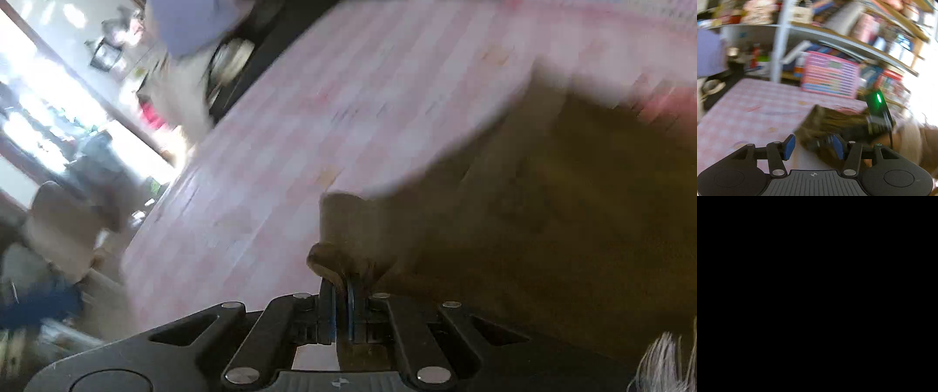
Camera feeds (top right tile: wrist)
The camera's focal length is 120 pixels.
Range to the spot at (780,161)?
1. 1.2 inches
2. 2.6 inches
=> 2
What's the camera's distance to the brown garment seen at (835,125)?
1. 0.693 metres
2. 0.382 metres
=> 2
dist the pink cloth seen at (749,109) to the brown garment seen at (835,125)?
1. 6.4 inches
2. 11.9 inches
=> 2
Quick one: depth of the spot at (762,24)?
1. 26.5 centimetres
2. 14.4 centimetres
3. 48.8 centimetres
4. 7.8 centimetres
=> 3
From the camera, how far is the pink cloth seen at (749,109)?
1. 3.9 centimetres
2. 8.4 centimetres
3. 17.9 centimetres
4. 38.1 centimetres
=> 4
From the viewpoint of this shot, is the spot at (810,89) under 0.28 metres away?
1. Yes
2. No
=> 2
